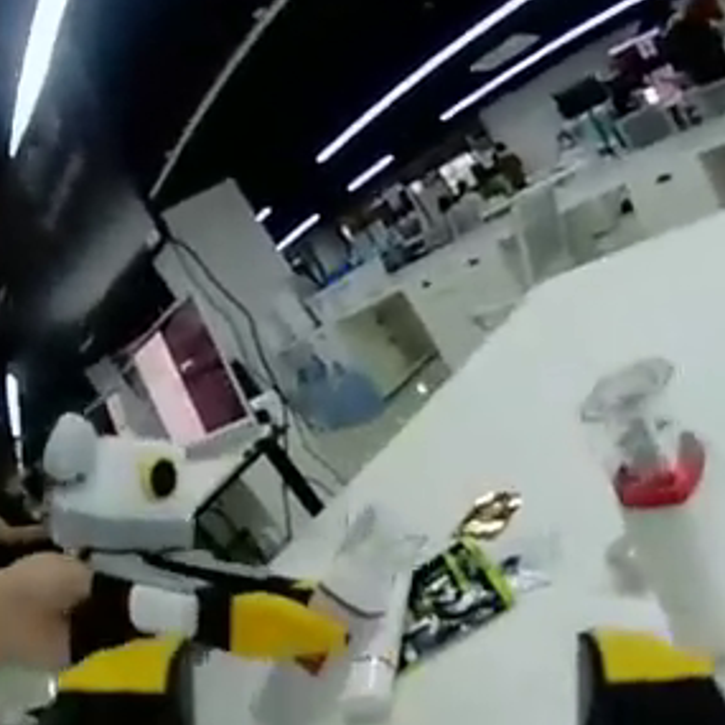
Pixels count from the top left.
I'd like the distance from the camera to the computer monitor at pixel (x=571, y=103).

462.2 cm from the camera.

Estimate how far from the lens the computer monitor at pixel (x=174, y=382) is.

Close to 90.7 cm.

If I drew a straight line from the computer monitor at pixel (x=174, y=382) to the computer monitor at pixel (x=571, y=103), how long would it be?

Just about 533.3 cm.

